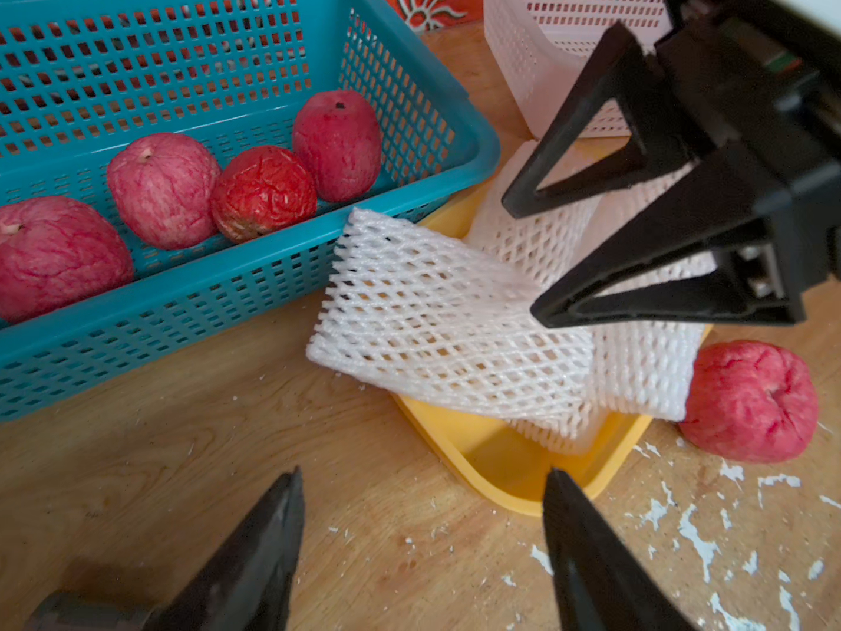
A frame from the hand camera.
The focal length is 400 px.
Q: Suppose a robot must pull the bare round red-pink apple located at <42, 256>, not push it, so it lines up with the image centre. Which side of the bare round red-pink apple located at <42, 256> should the gripper hold, right or left?
1. left
2. right
A: 2
Q: If a tool sits on the left side of the bare round red-pink apple located at <42, 256> in the camera's view and pushes it sideways, will the bare round red-pink apple located at <42, 256> move away from the gripper?
1. yes
2. no
A: 2
